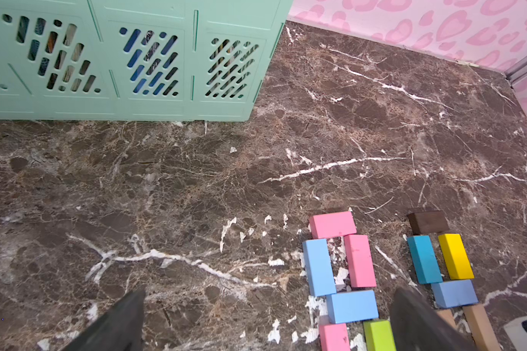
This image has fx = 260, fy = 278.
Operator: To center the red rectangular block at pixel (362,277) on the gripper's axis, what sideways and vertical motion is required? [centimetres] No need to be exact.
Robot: To center the red rectangular block at pixel (362,277) on the tool axis, the gripper moves 12 cm to the right and 18 cm down.
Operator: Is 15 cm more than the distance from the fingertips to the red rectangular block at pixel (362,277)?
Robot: no
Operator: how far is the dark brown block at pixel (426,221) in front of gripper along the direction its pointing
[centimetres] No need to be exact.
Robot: Something like 25 cm.
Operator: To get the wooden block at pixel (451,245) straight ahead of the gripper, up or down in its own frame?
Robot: In the gripper frame, pointing straight at the wooden block at pixel (451,245) requires the gripper to move down.
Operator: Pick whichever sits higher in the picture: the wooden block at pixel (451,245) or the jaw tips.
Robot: The wooden block at pixel (451,245) is higher in the picture.
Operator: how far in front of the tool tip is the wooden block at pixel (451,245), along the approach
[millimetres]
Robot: The wooden block at pixel (451,245) is 225 mm ahead.
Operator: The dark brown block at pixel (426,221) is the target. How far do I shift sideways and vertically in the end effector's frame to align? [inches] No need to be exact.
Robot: To line the gripper up with the dark brown block at pixel (426,221) in its own frame, it should move 10 in to the right and 7 in down.
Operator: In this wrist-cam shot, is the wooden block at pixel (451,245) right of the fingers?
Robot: yes
